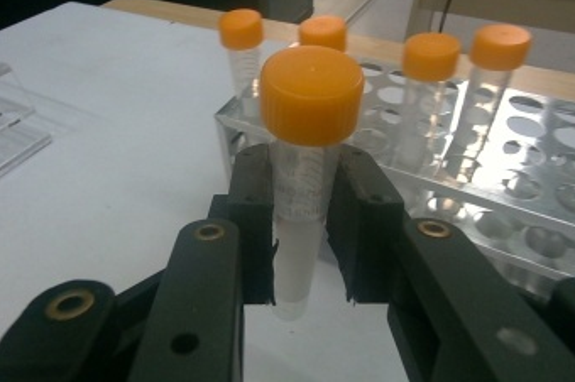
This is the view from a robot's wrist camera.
Query: How much jaw opening does the orange screw cap @ x=240, y=22 require (mm)? Roughly is fine. Say it as you would aloud.
Result: twenty millimetres
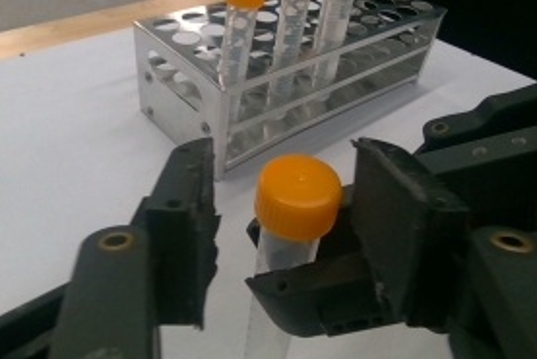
Query: How much jaw opening does the orange cap @ x=301, y=187 require (mm)? Roughly is fine. Say it as you would aloud.
Result: twenty millimetres
